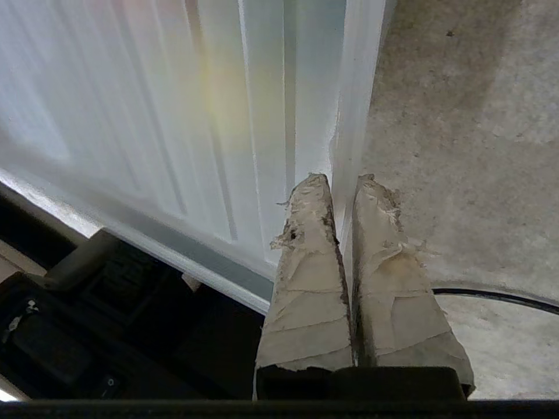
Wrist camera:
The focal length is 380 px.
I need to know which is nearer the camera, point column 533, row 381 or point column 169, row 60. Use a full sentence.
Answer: Comparing how far point column 533, row 381 and point column 169, row 60 are from the camera, the nearer is point column 169, row 60.
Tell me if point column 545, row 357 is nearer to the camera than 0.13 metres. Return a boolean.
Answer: False
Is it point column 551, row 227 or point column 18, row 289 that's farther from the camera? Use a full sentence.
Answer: Between point column 551, row 227 and point column 18, row 289, the more distant from the lens is point column 18, row 289.
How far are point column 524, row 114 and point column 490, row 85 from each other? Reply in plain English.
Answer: Straight-line distance, point column 524, row 114 to point column 490, row 85: 0.021 metres.
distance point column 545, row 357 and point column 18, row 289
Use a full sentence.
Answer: Taking depth into account, point column 545, row 357 and point column 18, row 289 are 0.538 metres apart.
